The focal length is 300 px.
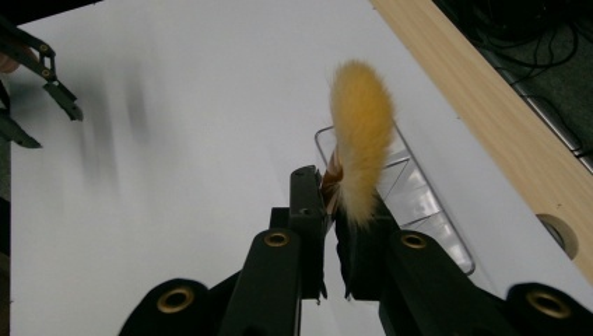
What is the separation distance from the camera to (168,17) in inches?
17.02

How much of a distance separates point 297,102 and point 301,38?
0.10 m

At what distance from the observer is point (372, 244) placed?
0.07 metres

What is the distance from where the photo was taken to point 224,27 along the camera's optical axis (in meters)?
0.42

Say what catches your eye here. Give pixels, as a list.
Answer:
- brush (360, 147)

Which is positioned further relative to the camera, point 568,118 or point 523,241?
point 568,118

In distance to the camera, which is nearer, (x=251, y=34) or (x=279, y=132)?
(x=279, y=132)

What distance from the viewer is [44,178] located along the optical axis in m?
0.34

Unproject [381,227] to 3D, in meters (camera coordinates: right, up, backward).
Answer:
(0.022, -0.015, -0.076)

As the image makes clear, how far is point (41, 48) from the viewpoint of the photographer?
27.1 cm

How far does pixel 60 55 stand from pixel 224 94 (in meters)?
0.25

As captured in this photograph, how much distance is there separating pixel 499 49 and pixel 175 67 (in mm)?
1641

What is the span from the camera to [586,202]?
330mm

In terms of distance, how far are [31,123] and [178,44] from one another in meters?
0.21

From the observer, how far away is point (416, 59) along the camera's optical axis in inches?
16.32

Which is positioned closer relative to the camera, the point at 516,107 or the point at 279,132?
the point at 279,132

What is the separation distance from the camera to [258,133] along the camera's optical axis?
1.140ft

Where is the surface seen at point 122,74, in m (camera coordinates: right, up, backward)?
(-0.227, 0.123, -0.395)
